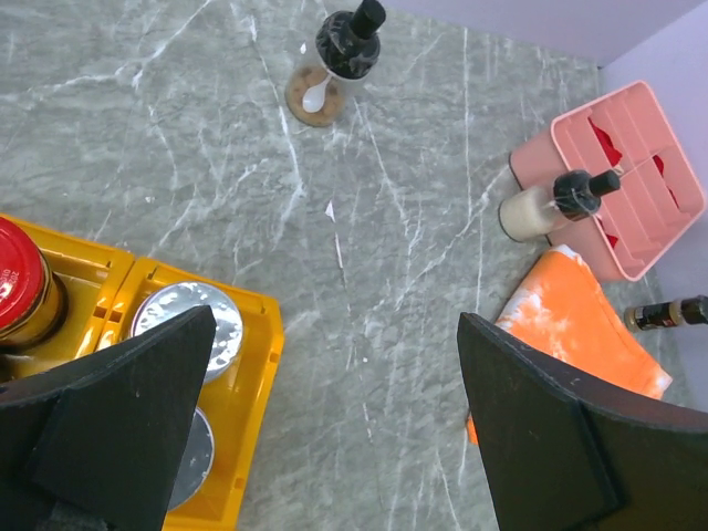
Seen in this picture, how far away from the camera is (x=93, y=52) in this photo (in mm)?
391

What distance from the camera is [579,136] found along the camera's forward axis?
2.028ft

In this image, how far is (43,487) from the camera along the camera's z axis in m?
0.068

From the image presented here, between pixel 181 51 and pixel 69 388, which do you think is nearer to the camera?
pixel 69 388

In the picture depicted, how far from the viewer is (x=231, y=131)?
436 mm

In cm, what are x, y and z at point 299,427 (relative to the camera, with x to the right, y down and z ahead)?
(-5.0, 14.8, 40.2)

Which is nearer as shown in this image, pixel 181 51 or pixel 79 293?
pixel 79 293

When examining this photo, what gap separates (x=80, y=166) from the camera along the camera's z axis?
1.201 feet

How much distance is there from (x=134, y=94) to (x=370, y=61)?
8.72 inches

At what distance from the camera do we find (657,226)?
0.652m

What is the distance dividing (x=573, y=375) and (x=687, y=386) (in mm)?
815

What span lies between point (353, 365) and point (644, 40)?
2.570 feet

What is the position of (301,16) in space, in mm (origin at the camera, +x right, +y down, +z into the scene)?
(-60, -298, 508)

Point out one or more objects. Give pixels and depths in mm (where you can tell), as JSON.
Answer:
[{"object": "red-lidded jar", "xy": [13, 292]}, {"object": "dark bottle", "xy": [664, 315], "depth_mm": 618}]

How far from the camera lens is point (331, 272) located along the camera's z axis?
0.452m

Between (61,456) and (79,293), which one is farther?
(79,293)

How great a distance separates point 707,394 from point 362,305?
640mm

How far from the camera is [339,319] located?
445 millimetres
